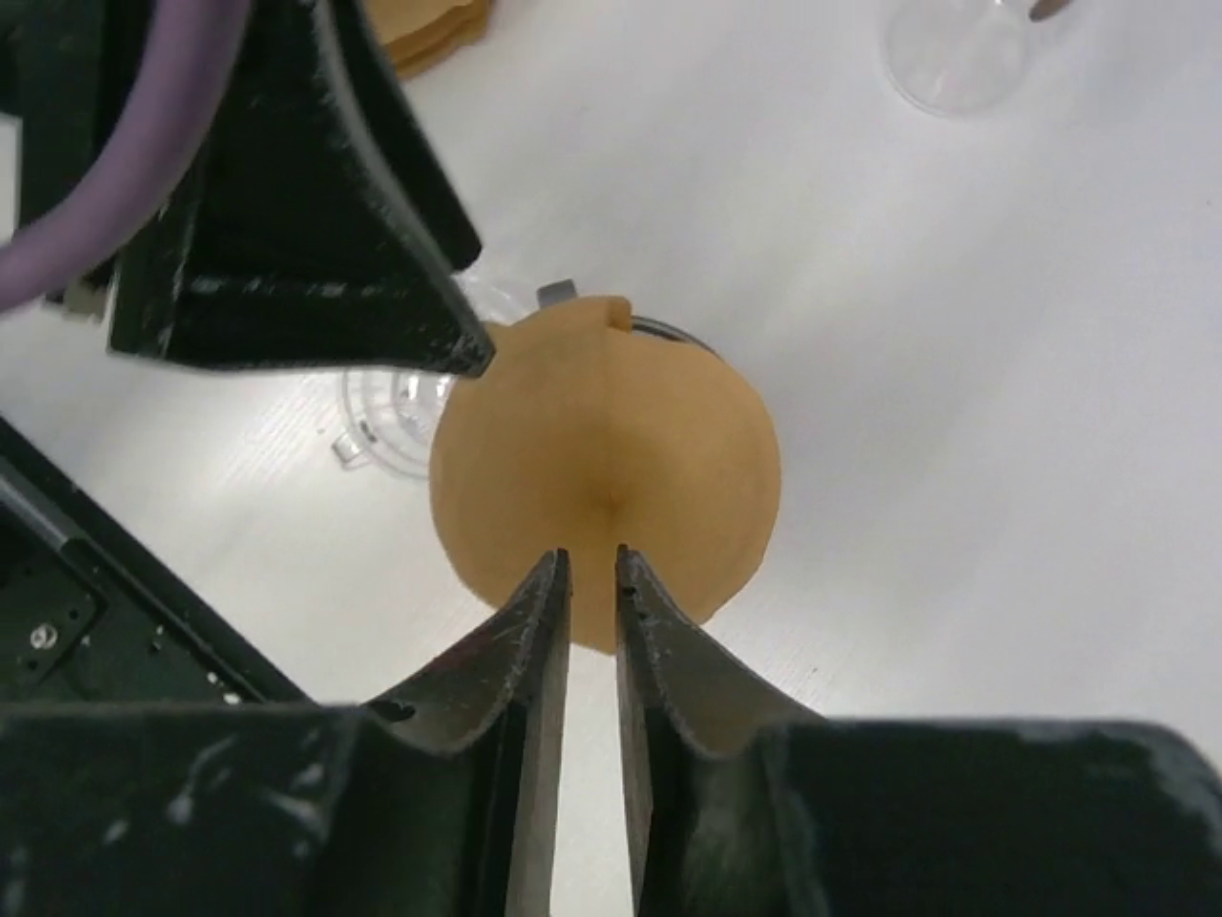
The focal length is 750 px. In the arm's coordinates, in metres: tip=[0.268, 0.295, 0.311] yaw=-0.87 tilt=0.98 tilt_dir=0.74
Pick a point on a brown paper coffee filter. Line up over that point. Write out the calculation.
Brown paper coffee filter: at (604, 438)
Spot straight below the gripper: (608, 559)
Gap right in the image ≈ -0.001 m
Gap up in the image ≈ 0.036 m
Image right, in the arm's axes = (cos(yaw), sin(yaw)) = (cos(-0.87), sin(-0.87)) = (0.645, -0.764)
Image up, in the arm's axes = (-sin(yaw), cos(yaw)) = (0.764, 0.645)
Move = gap right × image right + gap up × image up = -0.001 × (0.645, -0.764) + 0.036 × (0.764, 0.645) = (0.027, 0.024) m
New position = tip + move = (0.268, 0.295) + (0.027, 0.024) = (0.295, 0.319) m
Distance to move = √(0.027² + 0.024²) = 0.036 m
Lined up before moving (within 0.02 m)? 0.036 ≥ 0.02, so no
